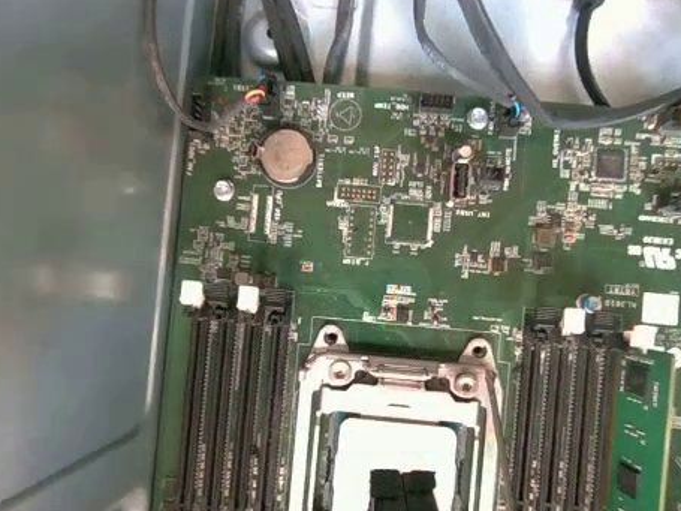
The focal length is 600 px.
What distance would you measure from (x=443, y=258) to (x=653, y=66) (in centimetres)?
11.7

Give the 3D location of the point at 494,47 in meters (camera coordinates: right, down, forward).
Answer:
(0.046, -0.062, 0.177)

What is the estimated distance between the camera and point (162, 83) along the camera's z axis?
0.650 feet

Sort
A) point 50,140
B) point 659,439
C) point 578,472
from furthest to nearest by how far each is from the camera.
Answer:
point 578,472 → point 659,439 → point 50,140

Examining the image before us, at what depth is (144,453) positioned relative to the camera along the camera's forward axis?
0.22 meters

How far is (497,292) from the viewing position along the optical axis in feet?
0.72

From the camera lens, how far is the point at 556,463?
0.21 meters

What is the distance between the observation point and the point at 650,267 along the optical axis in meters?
0.22

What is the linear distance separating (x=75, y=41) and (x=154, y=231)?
0.08 metres

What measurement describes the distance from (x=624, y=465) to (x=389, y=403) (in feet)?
0.28

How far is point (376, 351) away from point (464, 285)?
0.136 feet

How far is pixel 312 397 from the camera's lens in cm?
22.1

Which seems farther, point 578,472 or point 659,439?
point 578,472

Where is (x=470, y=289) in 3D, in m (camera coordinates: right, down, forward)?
(0.049, 0.013, 0.222)

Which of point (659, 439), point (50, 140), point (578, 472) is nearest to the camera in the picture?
point (50, 140)

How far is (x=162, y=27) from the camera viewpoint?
207 millimetres

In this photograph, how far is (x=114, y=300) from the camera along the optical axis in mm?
191

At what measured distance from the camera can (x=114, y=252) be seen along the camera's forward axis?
0.619ft

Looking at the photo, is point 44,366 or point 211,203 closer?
point 44,366

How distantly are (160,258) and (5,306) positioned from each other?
88 millimetres

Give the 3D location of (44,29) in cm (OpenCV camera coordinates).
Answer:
(-7.0, -5.4, 14.4)

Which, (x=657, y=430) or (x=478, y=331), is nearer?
(x=657, y=430)

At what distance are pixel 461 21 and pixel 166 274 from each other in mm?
155
